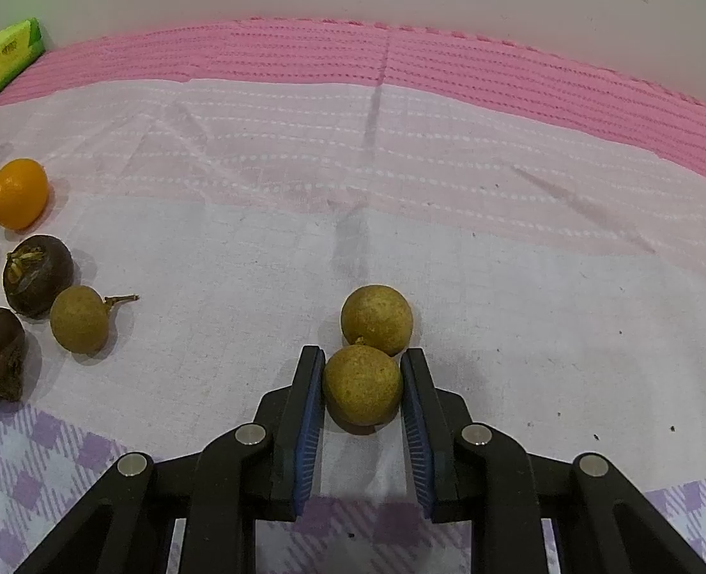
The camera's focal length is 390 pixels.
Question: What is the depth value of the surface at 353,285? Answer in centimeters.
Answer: 15 centimeters

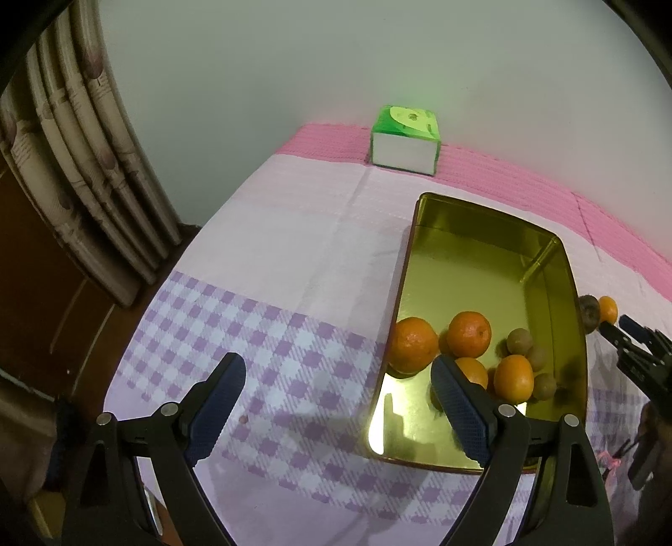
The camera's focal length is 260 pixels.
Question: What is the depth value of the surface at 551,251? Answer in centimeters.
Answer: 21 centimeters

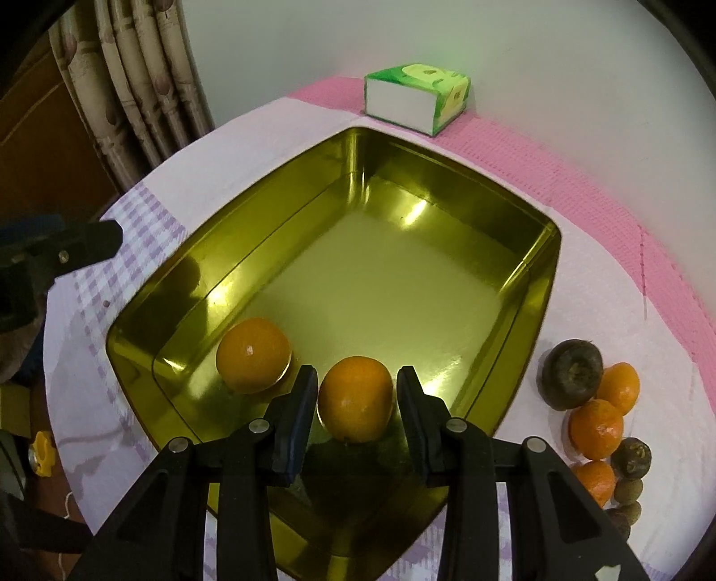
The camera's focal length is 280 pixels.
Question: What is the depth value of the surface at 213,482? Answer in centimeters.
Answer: 6 centimeters

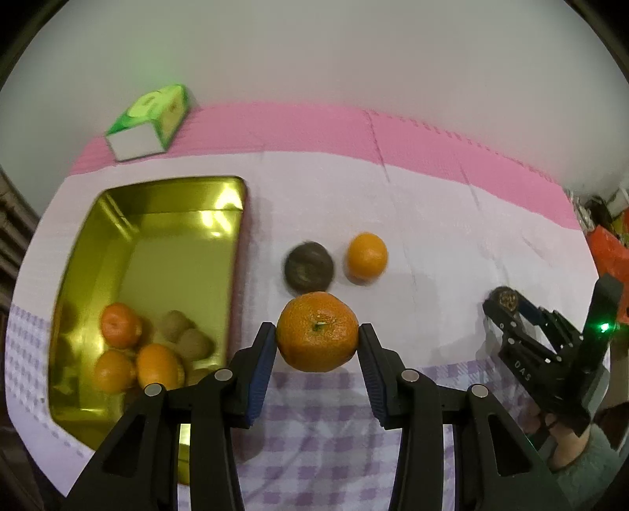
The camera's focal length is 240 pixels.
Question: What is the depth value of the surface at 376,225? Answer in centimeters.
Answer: 24 centimeters

